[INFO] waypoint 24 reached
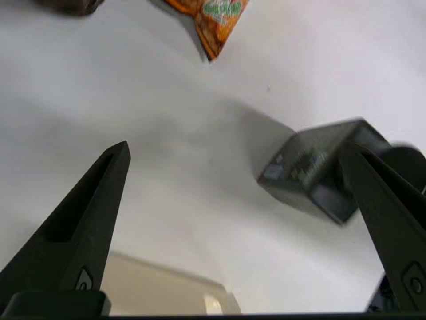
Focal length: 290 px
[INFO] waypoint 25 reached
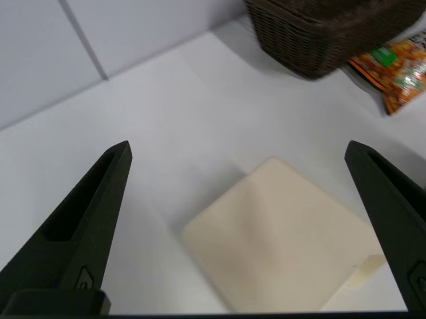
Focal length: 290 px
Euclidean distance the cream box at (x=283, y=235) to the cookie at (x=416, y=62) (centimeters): 29
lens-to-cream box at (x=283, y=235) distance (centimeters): 21
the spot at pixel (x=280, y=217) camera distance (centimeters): 22
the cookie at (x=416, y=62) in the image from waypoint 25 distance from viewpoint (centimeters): 34
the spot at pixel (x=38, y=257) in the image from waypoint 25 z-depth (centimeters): 7
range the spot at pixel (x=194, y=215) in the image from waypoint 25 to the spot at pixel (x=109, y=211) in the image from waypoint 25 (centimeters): 23
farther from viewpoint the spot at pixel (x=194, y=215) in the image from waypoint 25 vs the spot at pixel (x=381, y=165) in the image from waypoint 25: spot at pixel (x=194, y=215) in the image from waypoint 25
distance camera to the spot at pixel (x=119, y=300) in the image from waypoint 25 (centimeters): 28
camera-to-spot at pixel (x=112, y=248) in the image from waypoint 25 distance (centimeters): 32
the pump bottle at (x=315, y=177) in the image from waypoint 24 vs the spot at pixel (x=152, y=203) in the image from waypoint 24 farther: spot at pixel (x=152, y=203) in the image from waypoint 24
